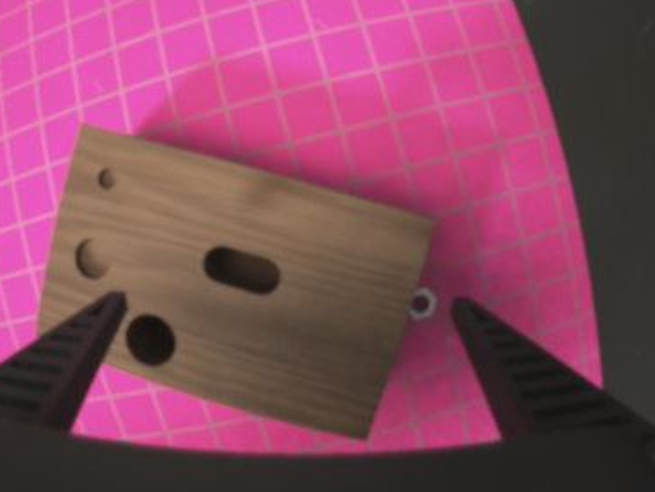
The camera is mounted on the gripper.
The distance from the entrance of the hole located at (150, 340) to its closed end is 3.4 centimeters.
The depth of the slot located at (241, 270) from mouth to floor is 2.5 centimeters.
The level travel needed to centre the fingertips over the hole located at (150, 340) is 5.6 centimeters.
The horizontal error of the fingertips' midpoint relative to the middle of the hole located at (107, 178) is 7.7 centimeters.
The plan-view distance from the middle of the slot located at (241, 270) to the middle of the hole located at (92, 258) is 5.6 centimeters.
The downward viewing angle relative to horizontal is 85°.
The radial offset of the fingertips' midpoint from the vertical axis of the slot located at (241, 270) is 1.8 centimeters.
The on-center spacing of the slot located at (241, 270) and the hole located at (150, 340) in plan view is 4.3 centimeters.
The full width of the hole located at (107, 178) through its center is 0.8 centimeters.
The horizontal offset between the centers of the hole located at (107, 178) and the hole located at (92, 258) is 3.0 centimeters.
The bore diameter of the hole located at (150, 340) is 2.0 centimeters.
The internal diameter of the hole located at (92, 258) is 1.5 centimeters.
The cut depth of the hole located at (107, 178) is 0.3 centimeters.
